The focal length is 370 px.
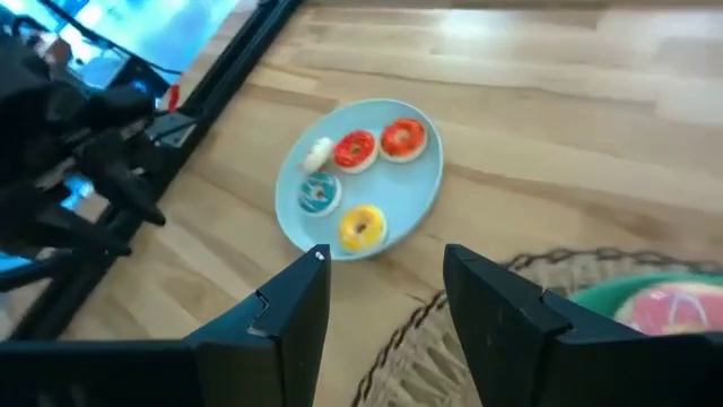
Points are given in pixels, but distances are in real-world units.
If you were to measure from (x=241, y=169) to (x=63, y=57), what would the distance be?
44.37 inches

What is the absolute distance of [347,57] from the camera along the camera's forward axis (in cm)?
48.7

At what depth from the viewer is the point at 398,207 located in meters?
0.349

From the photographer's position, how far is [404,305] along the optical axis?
30.8 cm

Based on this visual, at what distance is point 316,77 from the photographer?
0.494 m

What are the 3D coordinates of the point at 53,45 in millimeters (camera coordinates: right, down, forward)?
(-950, -484, 1126)

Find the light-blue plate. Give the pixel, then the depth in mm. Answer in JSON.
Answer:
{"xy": [407, 187], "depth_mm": 354}

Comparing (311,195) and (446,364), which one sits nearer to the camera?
(446,364)

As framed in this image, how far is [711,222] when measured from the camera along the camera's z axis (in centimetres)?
24.7

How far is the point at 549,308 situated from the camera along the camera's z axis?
6.6 centimetres

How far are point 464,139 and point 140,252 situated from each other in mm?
431

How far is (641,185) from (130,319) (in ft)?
1.752

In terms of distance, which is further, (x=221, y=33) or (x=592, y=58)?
(x=221, y=33)

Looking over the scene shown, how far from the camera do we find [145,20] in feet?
9.916

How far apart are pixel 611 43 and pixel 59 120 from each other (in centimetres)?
46.1

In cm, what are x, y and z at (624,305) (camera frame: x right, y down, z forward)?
(16.3, 6.4, 22.3)

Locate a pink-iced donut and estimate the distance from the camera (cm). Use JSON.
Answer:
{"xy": [667, 311], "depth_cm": 20.4}

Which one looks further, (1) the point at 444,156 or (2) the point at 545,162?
(1) the point at 444,156

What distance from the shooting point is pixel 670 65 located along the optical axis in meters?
0.307
